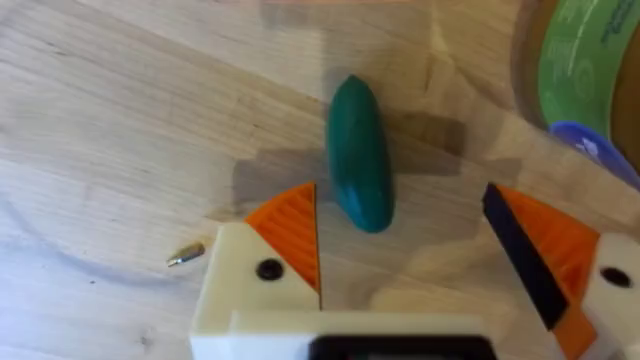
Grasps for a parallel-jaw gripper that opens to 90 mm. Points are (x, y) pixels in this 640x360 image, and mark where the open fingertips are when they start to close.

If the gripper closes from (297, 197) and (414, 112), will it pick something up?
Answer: Yes

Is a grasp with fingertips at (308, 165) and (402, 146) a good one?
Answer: Yes

